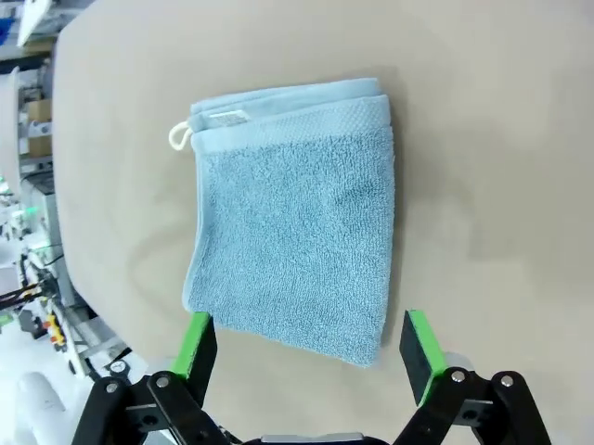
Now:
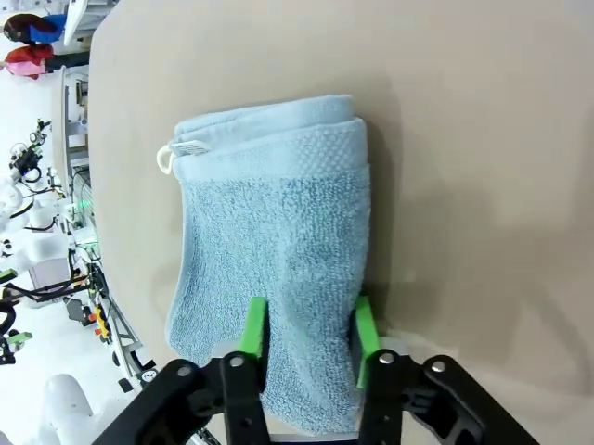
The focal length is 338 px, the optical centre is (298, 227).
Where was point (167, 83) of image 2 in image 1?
[154, 79]
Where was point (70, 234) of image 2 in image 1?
[21, 239]
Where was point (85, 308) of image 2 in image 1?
[37, 318]
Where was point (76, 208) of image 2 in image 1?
[24, 215]
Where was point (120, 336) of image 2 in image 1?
[75, 343]
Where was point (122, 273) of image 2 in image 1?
[92, 263]
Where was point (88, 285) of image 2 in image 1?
[39, 292]
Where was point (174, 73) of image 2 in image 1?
[162, 70]
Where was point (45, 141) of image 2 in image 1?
out of view
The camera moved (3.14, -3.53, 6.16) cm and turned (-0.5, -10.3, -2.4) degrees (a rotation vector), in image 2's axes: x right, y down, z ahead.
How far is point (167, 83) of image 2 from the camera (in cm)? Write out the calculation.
Same point in image 1: (154, 79)
Lens distortion: too large to triangulate
Estimated depth ~ 27.3 cm
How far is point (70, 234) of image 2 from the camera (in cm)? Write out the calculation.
Same point in image 1: (21, 239)
Lens distortion: too large to triangulate
Estimated depth ~ 146.9 cm
